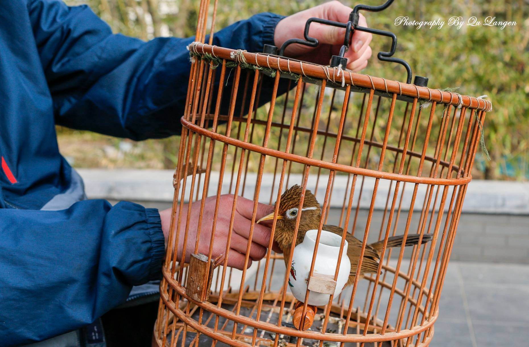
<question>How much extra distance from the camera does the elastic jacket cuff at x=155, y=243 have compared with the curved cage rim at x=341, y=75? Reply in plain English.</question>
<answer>Close to 12.4 cm.</answer>
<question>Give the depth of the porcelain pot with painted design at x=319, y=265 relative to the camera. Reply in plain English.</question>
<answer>Looks like 60.3 cm.</answer>
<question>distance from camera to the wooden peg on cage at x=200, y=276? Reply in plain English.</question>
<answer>I'd estimate 59.9 cm.</answer>
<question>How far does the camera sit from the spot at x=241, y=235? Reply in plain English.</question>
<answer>Somewhere near 65.3 cm.</answer>
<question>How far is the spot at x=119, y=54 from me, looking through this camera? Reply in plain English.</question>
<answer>I'd estimate 86.4 cm.</answer>
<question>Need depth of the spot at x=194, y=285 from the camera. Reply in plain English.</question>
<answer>Somewhere near 60.1 cm.</answer>
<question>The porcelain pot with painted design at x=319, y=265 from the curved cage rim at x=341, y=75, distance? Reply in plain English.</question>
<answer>Roughly 17.1 cm.</answer>
